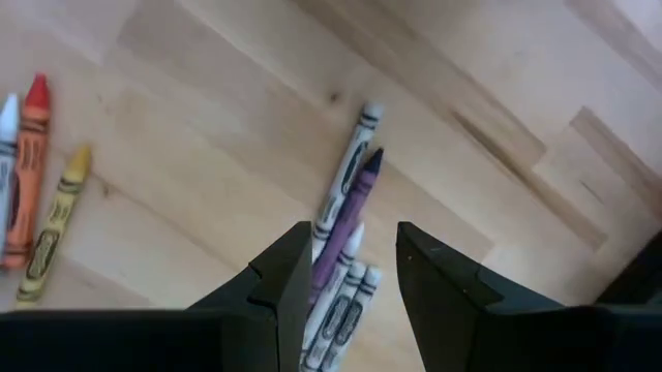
Would a sideways shift to the camera's right take the gripper toward or away from the yellow crayon near (69, 186)? Answer: Away from.
Which direction, as seen by the camera, would carry the yellow crayon near (69, 186) away from the pale crayon near (373, 109) rather than toward it: left or right? Answer: Left.
If the photo is cropped starting at the upper edge, would the pale crayon near (373, 109) be removed before the purple crayon near (357, 195)? Answer: Yes.
